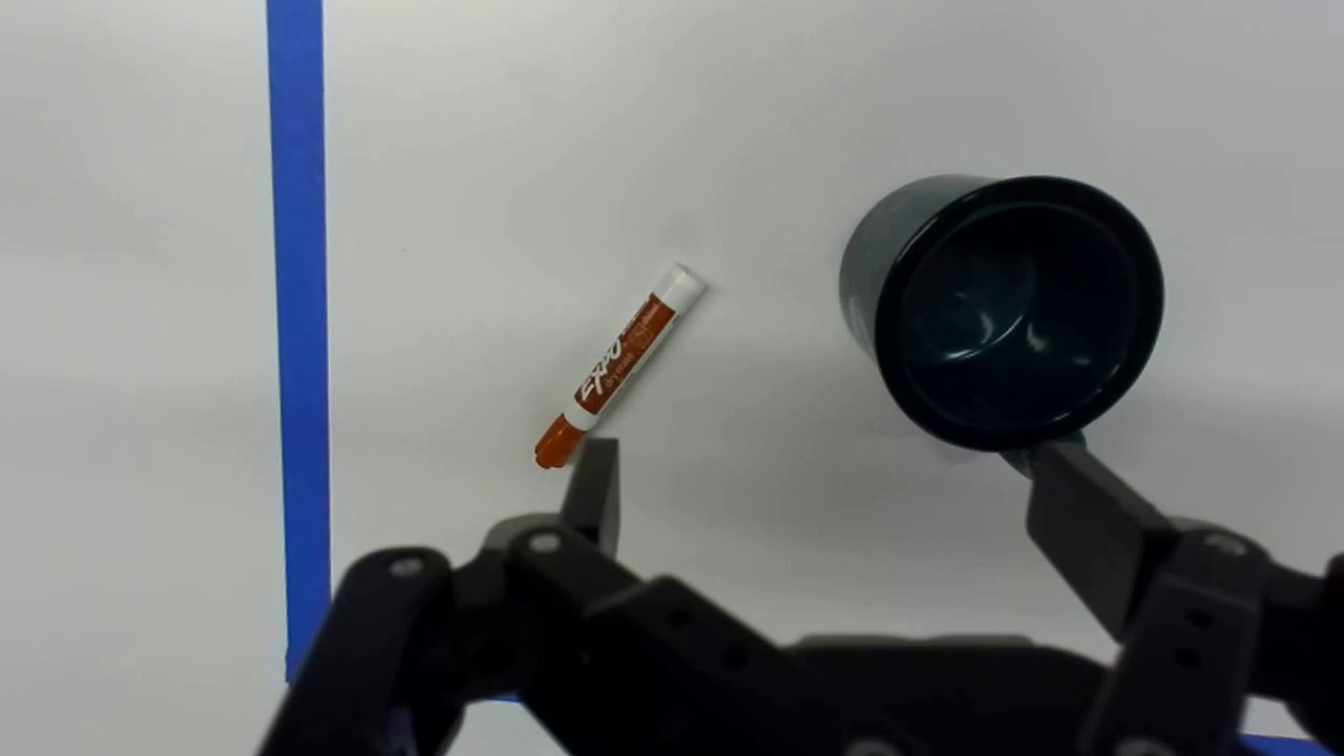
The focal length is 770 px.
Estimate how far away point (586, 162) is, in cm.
34.6
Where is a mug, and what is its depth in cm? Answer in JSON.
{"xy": [881, 263], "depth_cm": 28.3}
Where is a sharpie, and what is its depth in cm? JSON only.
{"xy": [622, 362], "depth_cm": 35.3}
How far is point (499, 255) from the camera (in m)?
0.359
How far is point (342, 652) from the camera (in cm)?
9.1
